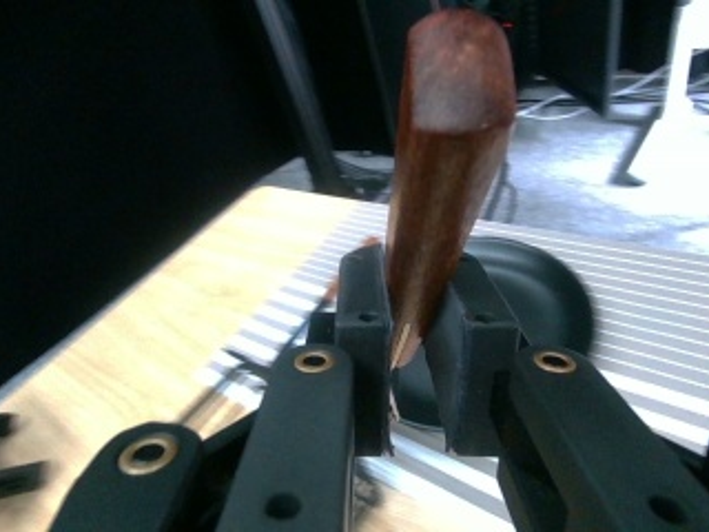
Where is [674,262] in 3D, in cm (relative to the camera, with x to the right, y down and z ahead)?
(28.0, -0.3, 41.6)

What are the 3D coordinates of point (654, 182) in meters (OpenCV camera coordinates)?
(0.876, -0.242, 1.389)

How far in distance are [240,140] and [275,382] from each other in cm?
146.1

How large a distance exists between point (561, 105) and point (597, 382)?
2076mm

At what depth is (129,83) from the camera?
1.133 meters

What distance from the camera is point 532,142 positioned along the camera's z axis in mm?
1725

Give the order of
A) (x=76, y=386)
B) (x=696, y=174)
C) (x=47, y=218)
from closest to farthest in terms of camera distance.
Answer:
(x=76, y=386), (x=47, y=218), (x=696, y=174)

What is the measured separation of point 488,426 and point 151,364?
1.610 feet

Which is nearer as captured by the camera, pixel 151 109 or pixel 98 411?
pixel 98 411

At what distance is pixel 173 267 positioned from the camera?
2.086ft

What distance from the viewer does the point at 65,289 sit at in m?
1.133

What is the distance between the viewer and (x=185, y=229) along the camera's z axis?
1.356 meters

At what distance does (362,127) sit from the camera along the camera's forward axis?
1.670m

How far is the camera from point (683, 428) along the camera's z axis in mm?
313

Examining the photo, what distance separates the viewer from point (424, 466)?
34.4 cm

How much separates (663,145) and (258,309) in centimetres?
152.4

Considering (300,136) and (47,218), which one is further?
(300,136)
